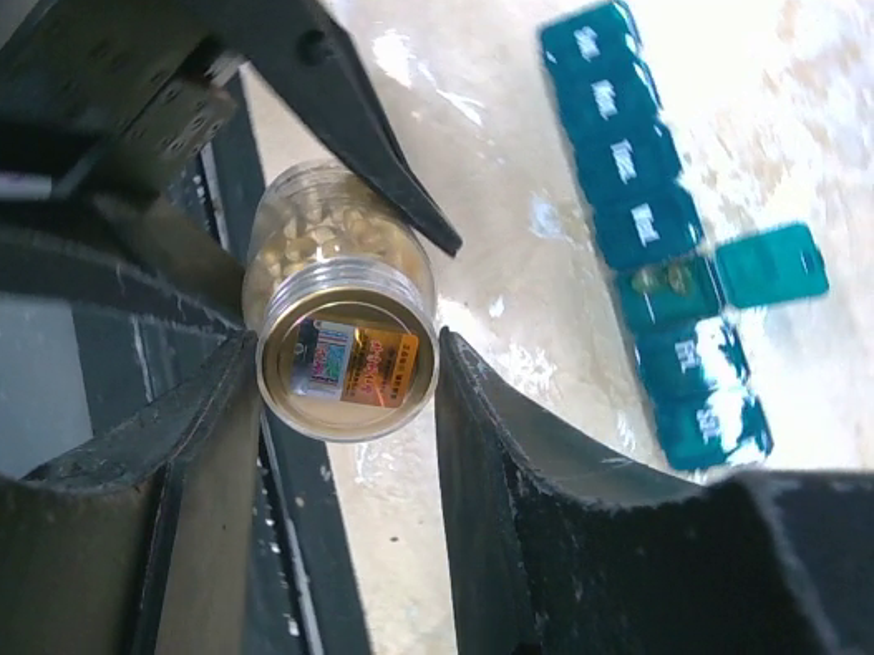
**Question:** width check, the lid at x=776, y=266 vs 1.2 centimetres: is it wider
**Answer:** Yep.

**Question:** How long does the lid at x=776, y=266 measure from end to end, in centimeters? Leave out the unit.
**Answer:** 3.7

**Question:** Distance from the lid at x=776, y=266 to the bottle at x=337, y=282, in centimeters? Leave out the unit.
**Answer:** 18.9

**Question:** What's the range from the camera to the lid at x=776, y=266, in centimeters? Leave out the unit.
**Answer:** 23.8

